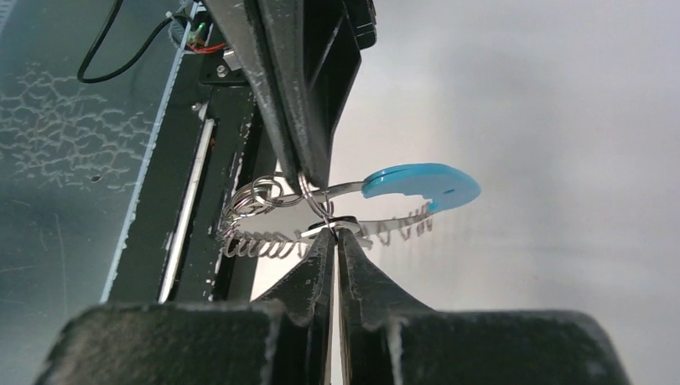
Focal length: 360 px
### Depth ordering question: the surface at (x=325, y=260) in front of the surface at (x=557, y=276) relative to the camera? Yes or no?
Yes.

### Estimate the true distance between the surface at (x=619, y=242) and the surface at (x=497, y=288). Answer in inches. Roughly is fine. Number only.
4

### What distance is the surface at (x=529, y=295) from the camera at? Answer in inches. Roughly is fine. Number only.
12

